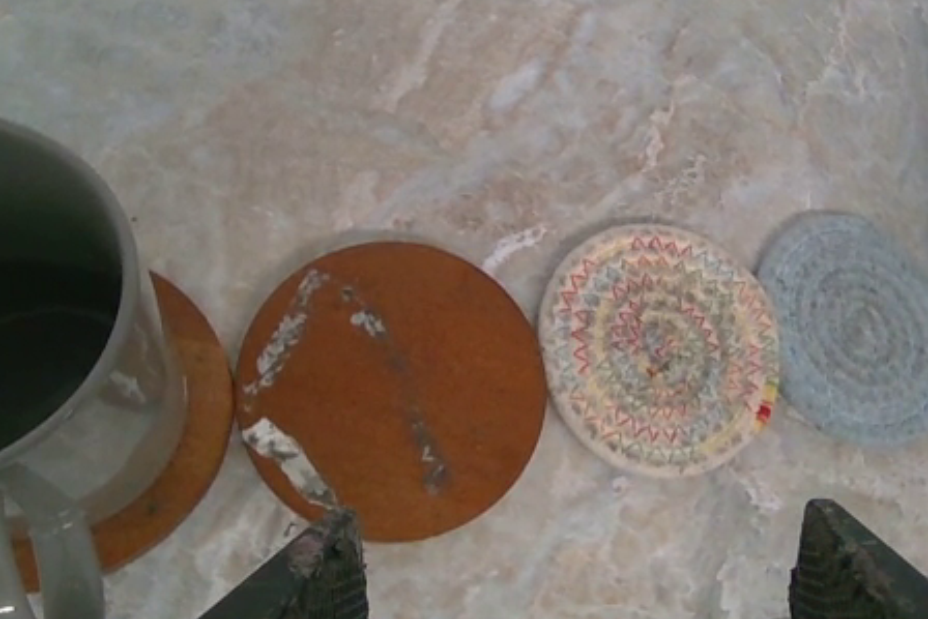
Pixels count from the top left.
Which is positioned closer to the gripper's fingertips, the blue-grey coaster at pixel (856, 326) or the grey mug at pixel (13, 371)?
The grey mug.
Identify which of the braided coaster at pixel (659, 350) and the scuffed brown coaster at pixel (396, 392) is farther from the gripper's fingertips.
The braided coaster.
